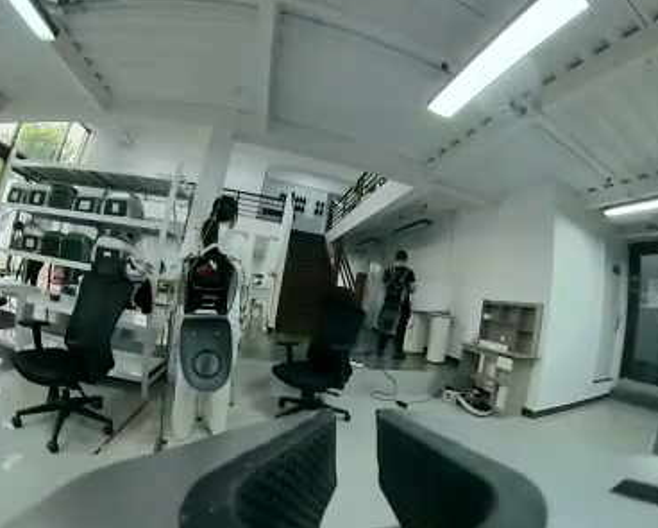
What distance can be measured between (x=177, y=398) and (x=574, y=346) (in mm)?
4139

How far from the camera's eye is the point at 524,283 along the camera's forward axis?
282.4 centimetres

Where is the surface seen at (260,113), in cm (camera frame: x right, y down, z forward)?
(-69.7, -149.1, 249.4)

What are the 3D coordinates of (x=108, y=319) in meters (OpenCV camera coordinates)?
(-1.441, 0.341, 1.493)

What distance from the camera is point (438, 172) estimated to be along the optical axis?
2985 millimetres

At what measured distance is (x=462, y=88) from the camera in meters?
1.426

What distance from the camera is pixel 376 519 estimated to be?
102.5 centimetres

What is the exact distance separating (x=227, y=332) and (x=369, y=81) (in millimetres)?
2251

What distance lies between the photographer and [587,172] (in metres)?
2.278

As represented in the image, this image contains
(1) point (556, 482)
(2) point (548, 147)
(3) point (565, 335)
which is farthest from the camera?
(3) point (565, 335)

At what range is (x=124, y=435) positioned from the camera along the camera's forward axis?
1353 mm

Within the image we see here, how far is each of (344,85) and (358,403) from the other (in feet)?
10.155

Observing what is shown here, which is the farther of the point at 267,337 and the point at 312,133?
the point at 267,337

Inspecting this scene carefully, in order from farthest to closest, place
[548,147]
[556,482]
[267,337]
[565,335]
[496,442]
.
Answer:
[267,337]
[565,335]
[548,147]
[496,442]
[556,482]

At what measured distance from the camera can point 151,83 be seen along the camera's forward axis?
7.554 feet

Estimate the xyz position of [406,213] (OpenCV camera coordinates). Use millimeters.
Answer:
(1488, -979, 5046)

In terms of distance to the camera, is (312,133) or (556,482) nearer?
(556,482)

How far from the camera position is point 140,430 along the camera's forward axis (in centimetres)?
147.2

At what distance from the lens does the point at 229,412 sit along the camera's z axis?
201.2cm

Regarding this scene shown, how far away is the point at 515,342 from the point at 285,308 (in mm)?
3992

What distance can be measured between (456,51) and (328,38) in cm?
93.8

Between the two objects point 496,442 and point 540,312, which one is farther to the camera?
point 540,312

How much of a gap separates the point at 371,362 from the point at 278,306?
6.435 ft
